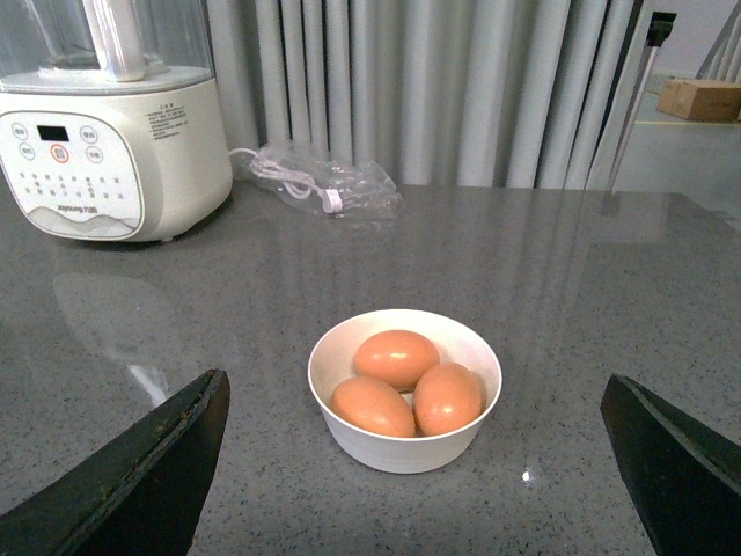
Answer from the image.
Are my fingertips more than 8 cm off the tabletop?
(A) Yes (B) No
(A) Yes
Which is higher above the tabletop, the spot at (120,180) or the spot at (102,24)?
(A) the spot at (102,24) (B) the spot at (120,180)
(A) the spot at (102,24)
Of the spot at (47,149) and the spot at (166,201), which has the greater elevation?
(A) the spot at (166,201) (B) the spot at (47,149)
(B) the spot at (47,149)
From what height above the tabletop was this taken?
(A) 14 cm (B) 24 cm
(B) 24 cm
